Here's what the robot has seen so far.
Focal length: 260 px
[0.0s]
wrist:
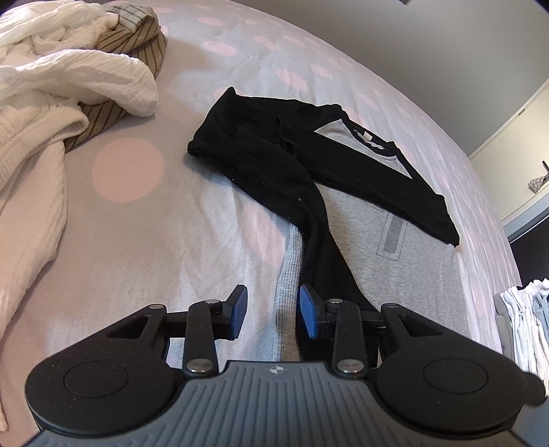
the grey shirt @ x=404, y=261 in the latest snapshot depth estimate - 294 millimeters
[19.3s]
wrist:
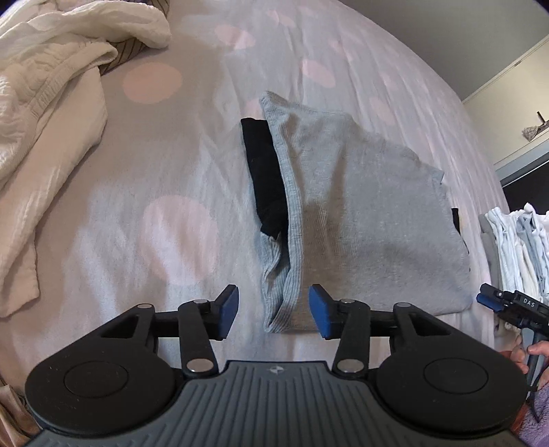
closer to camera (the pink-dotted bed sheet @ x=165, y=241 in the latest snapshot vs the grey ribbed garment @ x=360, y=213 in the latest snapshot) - the pink-dotted bed sheet
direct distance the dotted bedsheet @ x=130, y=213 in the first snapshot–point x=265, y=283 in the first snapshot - 120 millimeters
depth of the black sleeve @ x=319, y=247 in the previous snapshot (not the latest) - 223 millimeters
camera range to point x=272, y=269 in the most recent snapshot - 206 millimeters
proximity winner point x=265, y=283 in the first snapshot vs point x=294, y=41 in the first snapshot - point x=265, y=283 in the first snapshot
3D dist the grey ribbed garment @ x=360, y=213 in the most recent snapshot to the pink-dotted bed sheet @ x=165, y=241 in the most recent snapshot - 205 millimeters
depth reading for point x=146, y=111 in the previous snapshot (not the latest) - 213 millimeters
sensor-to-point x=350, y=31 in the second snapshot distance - 561 millimeters
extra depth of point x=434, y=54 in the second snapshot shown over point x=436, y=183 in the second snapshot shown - 1020 millimeters
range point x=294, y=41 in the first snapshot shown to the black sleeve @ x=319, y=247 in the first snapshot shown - 662 millimeters
